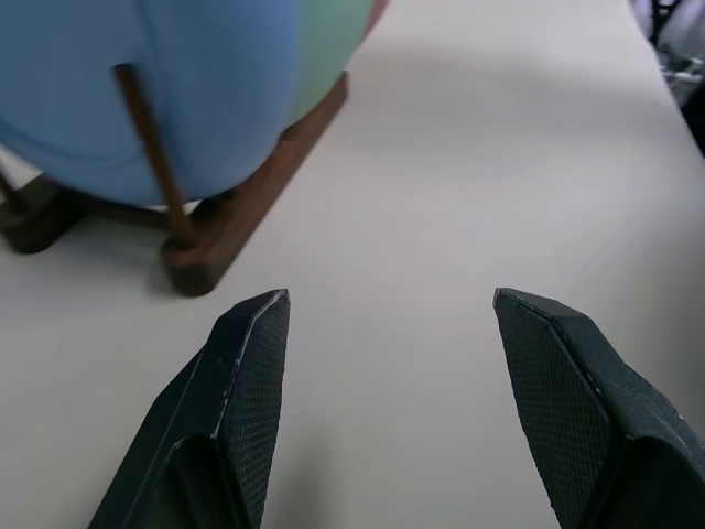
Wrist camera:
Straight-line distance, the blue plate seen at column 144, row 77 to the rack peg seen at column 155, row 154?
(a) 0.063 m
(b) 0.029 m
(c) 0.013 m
(b)
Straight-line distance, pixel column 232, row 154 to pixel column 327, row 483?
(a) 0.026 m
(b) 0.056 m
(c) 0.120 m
(c)
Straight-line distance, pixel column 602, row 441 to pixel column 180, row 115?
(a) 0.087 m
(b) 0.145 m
(b)
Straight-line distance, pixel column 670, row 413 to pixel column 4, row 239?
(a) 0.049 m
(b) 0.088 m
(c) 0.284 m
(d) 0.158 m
(c)
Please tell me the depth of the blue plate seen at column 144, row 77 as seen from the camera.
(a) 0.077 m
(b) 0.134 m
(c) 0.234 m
(b)
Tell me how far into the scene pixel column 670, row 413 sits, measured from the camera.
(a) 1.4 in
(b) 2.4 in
(b)
